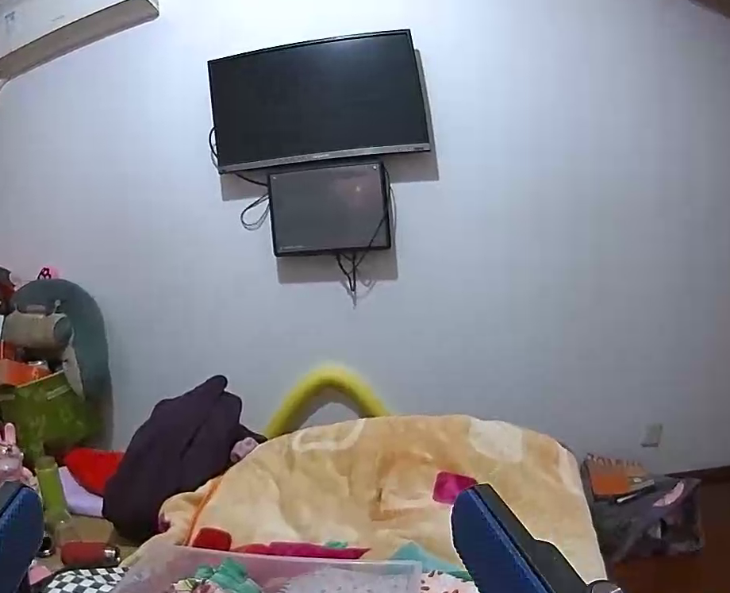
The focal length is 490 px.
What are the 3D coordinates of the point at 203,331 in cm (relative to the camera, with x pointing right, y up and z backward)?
(-60.1, -12.7, -176.4)

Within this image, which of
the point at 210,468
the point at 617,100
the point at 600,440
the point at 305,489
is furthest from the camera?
the point at 600,440

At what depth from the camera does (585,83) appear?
1548 mm

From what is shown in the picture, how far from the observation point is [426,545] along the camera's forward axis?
64.9cm

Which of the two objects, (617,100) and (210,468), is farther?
(617,100)

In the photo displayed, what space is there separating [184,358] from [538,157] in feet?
4.940

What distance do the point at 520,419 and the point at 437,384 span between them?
0.344m

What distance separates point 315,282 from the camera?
171.4 cm

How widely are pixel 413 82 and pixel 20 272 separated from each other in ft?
5.963

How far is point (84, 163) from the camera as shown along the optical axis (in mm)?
1734

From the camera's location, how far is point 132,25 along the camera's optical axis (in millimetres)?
1660

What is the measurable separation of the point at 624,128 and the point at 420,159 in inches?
31.51

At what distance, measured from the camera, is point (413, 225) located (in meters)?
1.662

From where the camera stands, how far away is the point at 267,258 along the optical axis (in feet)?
5.639

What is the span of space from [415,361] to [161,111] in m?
1.331

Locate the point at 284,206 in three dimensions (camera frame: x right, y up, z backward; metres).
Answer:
(-0.261, 0.302, -1.613)

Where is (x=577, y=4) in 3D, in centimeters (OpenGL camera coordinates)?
(87.8, 110.9, -151.0)

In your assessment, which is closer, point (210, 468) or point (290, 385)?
point (210, 468)

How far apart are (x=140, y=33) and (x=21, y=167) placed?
81.2cm

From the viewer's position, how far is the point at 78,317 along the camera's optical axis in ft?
5.496

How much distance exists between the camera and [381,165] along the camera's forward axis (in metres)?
1.582

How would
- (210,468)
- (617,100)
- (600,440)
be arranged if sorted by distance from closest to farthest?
(210,468)
(617,100)
(600,440)

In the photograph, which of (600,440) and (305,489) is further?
(600,440)
